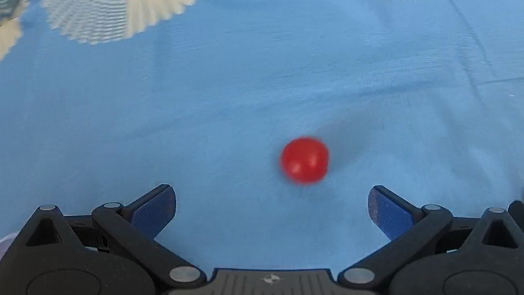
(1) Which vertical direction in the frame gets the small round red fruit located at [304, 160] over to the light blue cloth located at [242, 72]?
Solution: up
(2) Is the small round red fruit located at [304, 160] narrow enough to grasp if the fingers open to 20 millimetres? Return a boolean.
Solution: false
